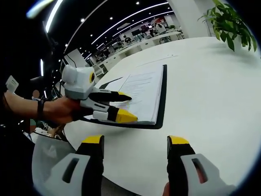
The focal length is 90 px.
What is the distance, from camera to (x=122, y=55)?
2662 millimetres

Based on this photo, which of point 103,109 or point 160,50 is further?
point 160,50

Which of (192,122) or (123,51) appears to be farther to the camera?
(123,51)

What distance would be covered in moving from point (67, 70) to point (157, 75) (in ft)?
0.973

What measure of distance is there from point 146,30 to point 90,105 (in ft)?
17.386

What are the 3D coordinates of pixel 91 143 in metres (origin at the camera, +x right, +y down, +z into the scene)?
(-0.047, 0.048, 0.079)

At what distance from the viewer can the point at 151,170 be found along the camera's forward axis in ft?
0.368

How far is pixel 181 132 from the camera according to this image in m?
0.140

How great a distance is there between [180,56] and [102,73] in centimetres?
319.4

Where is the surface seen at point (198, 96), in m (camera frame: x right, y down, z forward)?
(0.162, -0.009, 0.173)

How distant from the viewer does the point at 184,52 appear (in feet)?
1.287

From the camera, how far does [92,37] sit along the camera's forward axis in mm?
3892

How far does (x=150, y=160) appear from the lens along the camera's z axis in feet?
0.422

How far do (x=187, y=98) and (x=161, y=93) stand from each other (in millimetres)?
81

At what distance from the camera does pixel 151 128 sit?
0.592ft

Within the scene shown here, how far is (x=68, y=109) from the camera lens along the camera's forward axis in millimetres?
164

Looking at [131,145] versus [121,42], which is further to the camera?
[121,42]
